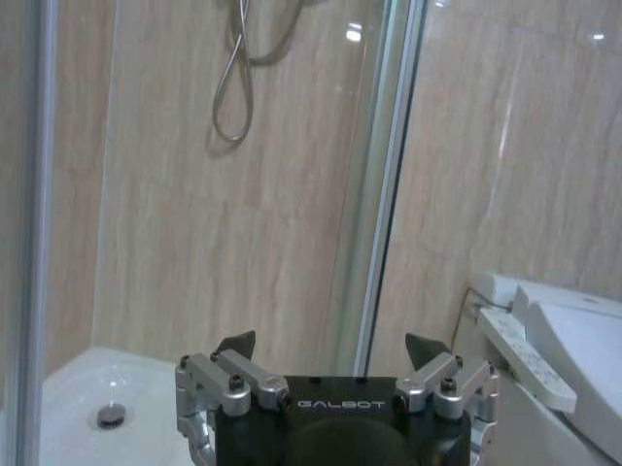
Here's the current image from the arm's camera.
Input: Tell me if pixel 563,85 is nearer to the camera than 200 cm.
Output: Yes
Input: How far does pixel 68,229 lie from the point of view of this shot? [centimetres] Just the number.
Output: 86.5
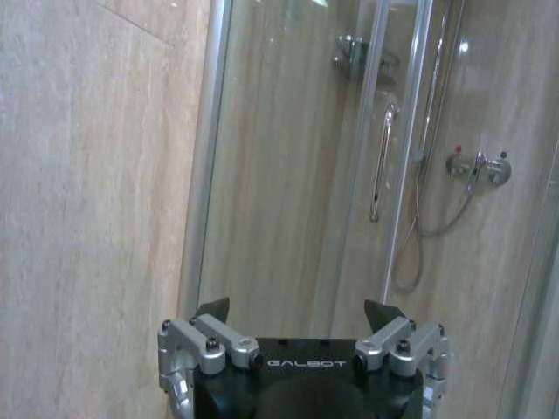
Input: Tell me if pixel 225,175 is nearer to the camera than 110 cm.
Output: Yes
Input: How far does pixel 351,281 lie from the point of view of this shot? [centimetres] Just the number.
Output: 52.6
